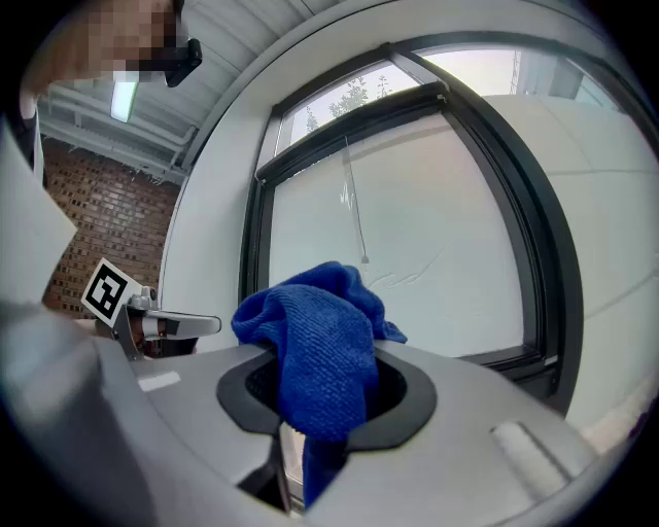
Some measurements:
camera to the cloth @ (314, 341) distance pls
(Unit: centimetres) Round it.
6 cm
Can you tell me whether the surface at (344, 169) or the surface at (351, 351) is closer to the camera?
the surface at (351, 351)
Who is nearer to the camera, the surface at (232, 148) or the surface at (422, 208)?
the surface at (422, 208)
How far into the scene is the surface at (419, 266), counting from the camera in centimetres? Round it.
36 cm
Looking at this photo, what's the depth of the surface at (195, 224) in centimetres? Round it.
46 cm
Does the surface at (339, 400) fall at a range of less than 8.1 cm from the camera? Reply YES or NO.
YES
